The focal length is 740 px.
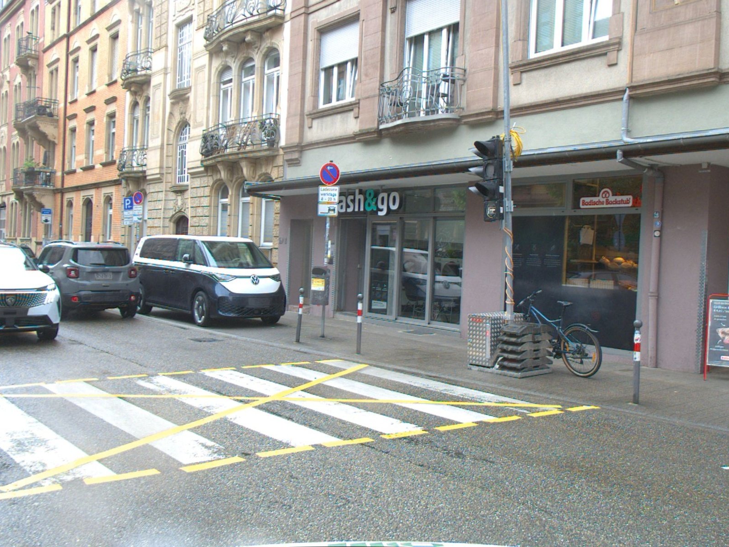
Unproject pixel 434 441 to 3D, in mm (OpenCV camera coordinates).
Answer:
(627, 1426, 6597)

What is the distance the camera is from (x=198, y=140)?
24.4 metres

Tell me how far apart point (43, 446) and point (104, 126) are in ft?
95.2

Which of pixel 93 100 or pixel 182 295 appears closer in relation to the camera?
pixel 182 295

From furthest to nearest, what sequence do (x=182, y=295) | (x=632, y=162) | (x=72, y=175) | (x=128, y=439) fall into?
(x=72, y=175)
(x=182, y=295)
(x=632, y=162)
(x=128, y=439)

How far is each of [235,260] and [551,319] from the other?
354 inches

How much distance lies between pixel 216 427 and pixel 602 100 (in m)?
8.80

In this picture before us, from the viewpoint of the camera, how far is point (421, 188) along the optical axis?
15.8 m

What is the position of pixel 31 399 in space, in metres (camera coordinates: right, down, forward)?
(-3.60, 1.30, 7.87)

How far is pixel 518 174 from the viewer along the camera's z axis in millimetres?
13142

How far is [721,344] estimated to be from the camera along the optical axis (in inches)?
406

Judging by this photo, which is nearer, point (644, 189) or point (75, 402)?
point (75, 402)

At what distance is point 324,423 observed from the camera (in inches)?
279

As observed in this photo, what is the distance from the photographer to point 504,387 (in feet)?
31.1

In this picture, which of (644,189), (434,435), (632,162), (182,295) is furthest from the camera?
(182,295)

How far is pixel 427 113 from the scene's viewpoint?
1626cm

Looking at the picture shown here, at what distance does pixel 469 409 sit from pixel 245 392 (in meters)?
2.58

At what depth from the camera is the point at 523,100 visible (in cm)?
1376

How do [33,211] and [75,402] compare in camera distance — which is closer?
[75,402]

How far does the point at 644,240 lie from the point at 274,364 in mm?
6016

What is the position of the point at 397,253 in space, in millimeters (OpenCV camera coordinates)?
(730, -422, 16301)

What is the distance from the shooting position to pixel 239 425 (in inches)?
273

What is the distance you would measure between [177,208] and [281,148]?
784 cm
